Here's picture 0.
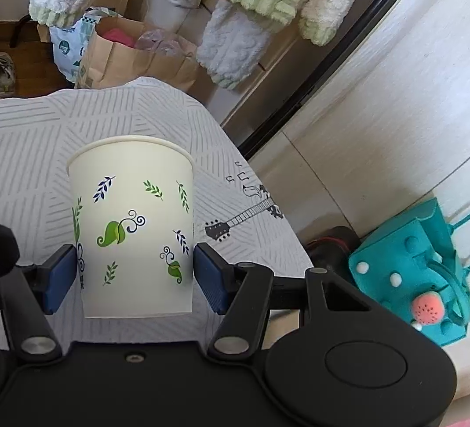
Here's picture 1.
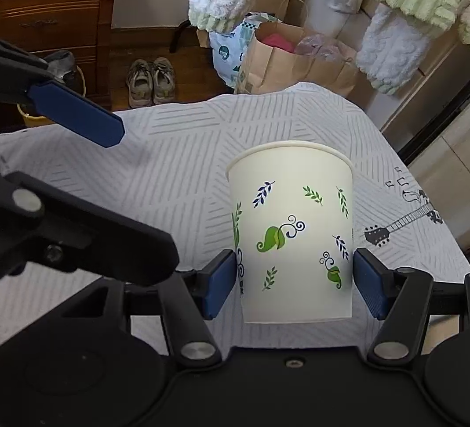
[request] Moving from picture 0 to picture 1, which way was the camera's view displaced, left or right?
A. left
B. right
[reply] A
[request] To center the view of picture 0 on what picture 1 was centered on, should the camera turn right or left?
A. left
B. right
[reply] A
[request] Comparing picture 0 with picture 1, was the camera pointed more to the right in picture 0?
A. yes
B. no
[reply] A
